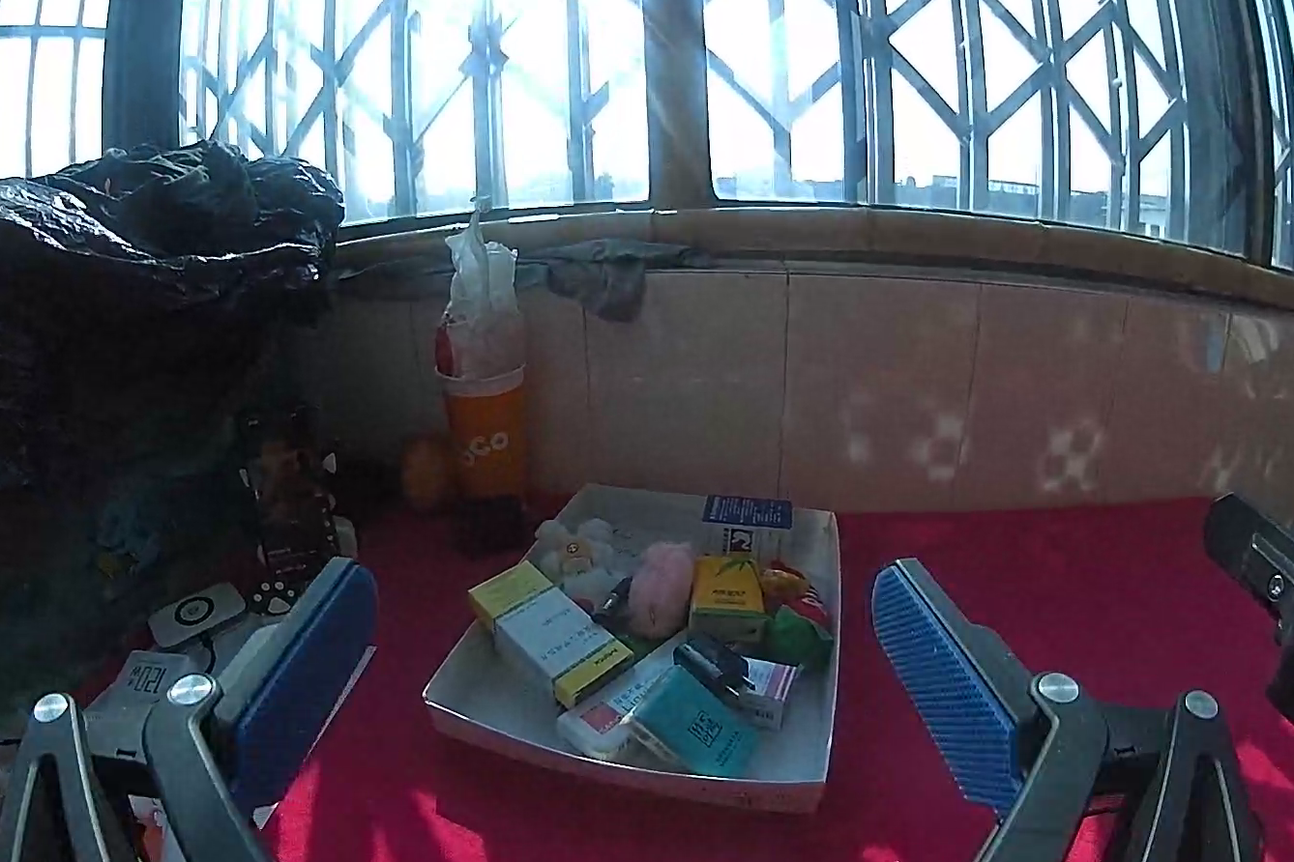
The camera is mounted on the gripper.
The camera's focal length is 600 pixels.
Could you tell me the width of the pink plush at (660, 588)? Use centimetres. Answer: 4
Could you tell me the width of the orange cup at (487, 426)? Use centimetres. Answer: 7
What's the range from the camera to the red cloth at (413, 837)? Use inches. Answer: 10
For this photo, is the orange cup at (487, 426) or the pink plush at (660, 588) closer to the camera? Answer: pink plush
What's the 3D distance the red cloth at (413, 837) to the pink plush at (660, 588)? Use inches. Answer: 9
